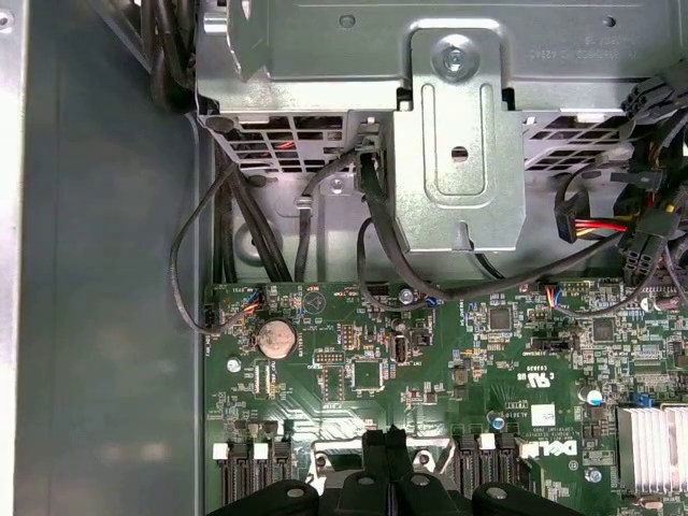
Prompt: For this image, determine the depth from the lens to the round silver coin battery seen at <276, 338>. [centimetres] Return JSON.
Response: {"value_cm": 22.6}

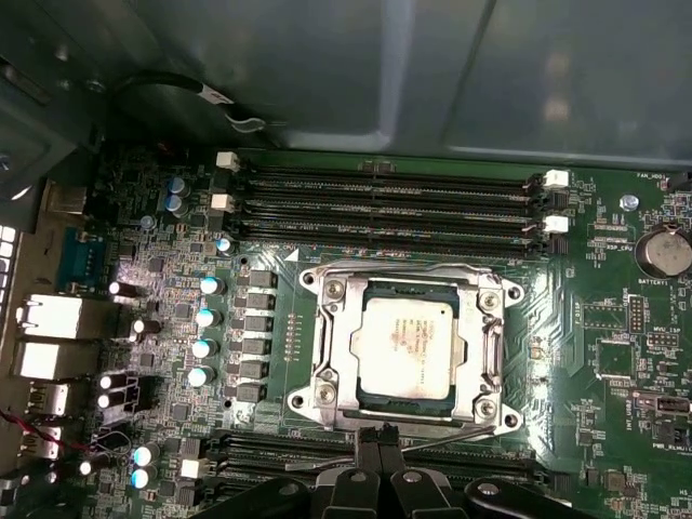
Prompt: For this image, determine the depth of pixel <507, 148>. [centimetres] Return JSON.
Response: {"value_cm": 19.6}

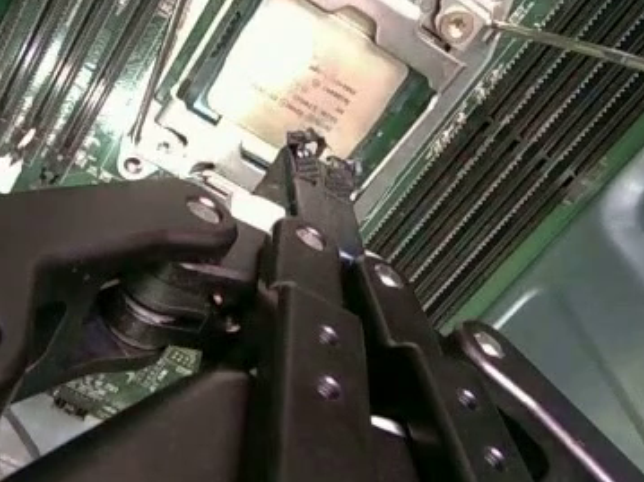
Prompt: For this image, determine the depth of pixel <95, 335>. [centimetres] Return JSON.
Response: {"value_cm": 10.7}

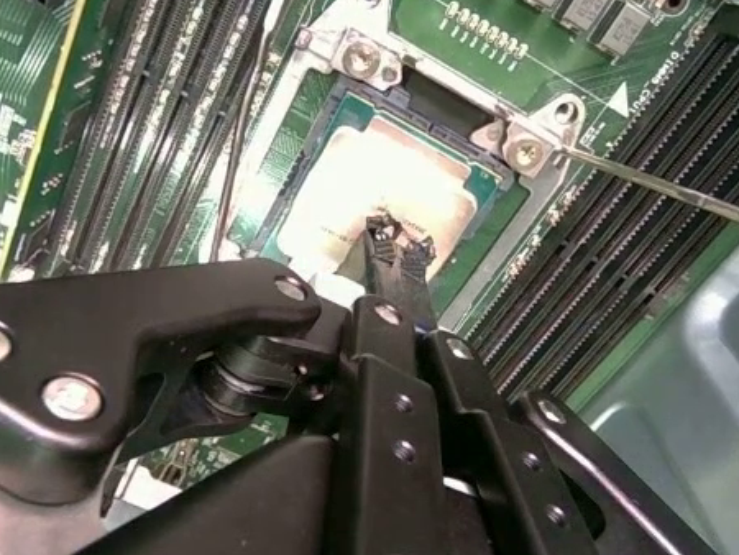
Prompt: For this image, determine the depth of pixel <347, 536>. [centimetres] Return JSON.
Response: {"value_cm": 6.8}

